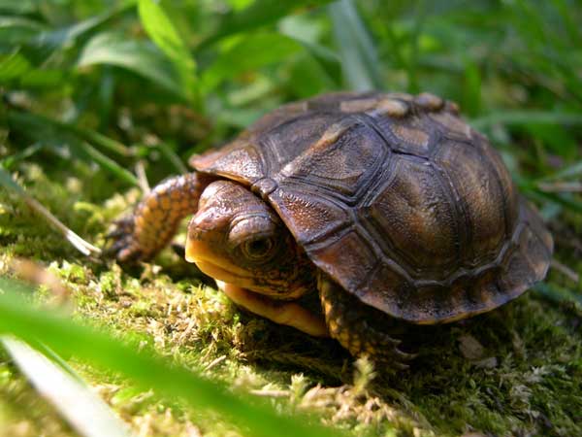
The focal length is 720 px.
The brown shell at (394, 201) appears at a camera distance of 11.0 cm.
